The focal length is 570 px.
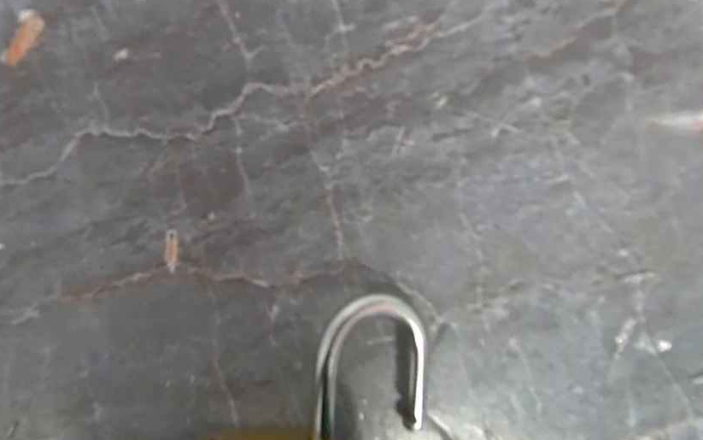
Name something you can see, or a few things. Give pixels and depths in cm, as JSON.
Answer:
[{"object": "counter", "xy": [226, 25], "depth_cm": 8.7}]

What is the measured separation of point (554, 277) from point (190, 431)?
0.068 meters

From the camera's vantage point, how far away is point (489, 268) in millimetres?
105

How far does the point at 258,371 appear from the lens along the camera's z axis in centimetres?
10.0

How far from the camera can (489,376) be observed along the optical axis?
10.9 cm

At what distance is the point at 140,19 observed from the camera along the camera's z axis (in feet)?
0.277

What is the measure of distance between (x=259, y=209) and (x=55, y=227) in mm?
34

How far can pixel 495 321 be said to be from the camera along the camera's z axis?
107 millimetres

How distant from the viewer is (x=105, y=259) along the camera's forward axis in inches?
3.56

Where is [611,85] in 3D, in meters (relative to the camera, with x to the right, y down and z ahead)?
(0.042, -0.022, 0.103)

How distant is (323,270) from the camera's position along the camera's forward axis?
0.099 m

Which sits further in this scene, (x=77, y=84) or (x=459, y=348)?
(x=459, y=348)

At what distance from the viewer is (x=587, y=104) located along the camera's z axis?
0.103m

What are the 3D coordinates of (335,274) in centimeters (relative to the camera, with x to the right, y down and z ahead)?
(-0.4, 0.8, 9.9)

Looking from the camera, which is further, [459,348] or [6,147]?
[459,348]

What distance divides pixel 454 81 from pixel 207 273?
0.051 meters
